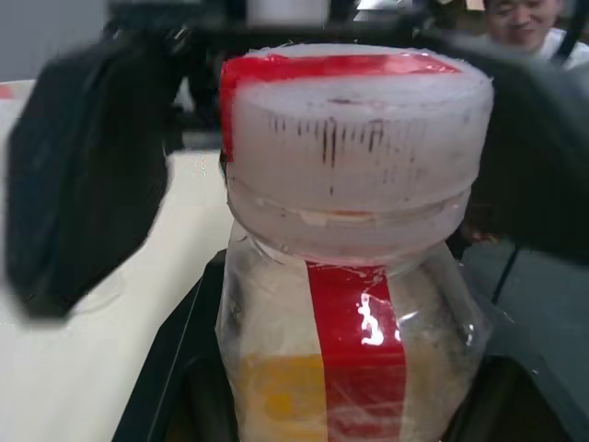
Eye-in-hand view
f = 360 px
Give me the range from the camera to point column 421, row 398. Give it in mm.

60

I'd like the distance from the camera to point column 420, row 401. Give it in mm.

60

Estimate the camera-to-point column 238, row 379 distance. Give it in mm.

60

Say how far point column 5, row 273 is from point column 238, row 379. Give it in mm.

43

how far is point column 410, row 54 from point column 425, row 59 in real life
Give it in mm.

3

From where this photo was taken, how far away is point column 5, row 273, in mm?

60

